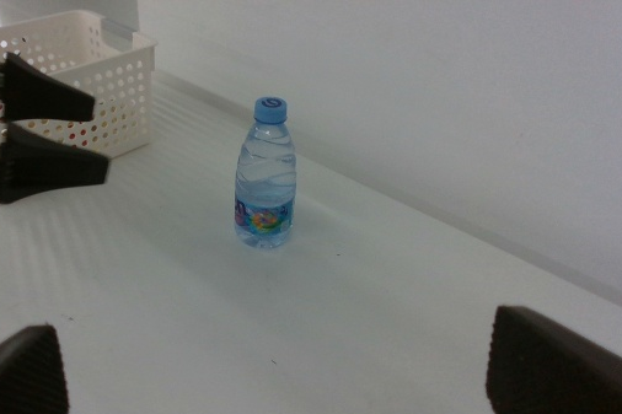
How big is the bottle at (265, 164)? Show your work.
True size ≈ 16.5 cm
Opposite edges: (265, 97), (265, 247)
Apparent size = 247 - 97 = 150 px
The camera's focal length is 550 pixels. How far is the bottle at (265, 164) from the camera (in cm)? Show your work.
Depth = focal length * true size / apparent size = 550 * 16.5 / 150 = 60.5 cm
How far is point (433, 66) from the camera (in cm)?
65.2
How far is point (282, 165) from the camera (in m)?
0.567
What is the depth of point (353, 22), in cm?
69.6
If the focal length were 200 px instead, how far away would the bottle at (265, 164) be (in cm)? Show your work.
Depth = focal length * true size / apparent size = 200 * 16.5 / 150 = 22.0 cm
